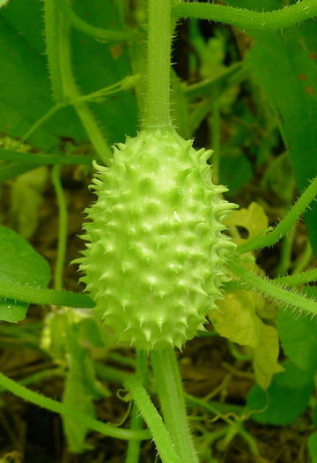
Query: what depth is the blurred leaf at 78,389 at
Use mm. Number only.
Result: 309
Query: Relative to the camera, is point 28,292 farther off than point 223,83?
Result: No.
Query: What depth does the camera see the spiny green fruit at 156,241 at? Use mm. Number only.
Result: 230
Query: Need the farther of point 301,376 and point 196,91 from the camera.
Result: point 196,91
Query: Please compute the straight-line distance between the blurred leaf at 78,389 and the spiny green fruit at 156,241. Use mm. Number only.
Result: 95
